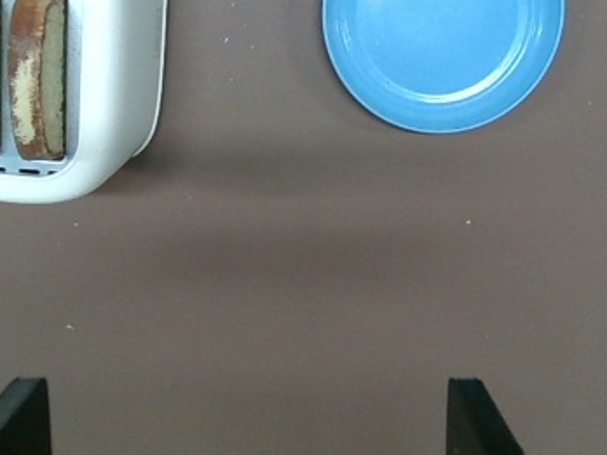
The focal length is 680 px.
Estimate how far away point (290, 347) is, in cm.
63.2
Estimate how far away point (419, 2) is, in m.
0.561
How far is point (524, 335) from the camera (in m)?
0.633
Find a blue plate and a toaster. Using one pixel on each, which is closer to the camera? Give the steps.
Blue plate: at (443, 9), depth ≈ 56.2 cm
Toaster: at (122, 25), depth ≈ 42.6 cm
Depths: 42.6 < 56.2
Answer: toaster
